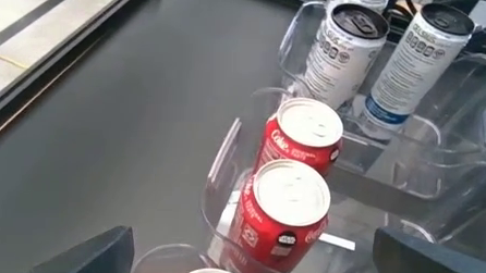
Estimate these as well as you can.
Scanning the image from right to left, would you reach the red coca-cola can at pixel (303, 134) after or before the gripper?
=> Before.
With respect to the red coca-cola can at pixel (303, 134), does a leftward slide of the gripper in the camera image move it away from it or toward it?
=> Away from it.
